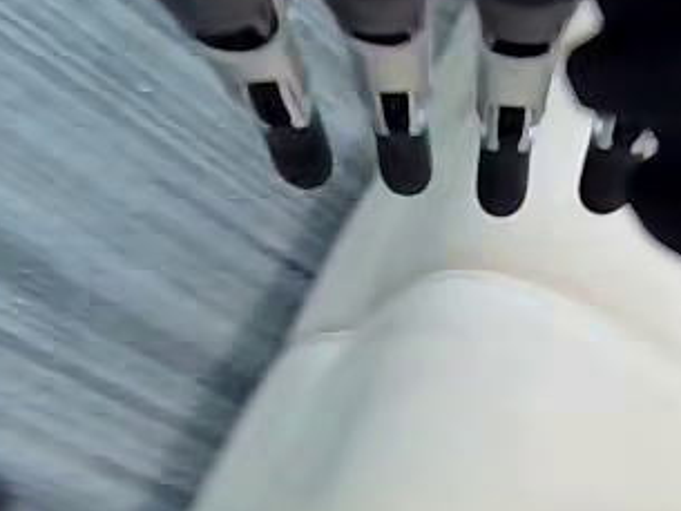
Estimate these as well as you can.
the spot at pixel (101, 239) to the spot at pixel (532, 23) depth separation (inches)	19.8
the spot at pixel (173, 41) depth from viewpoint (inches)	27.9
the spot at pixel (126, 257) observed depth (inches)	24.9
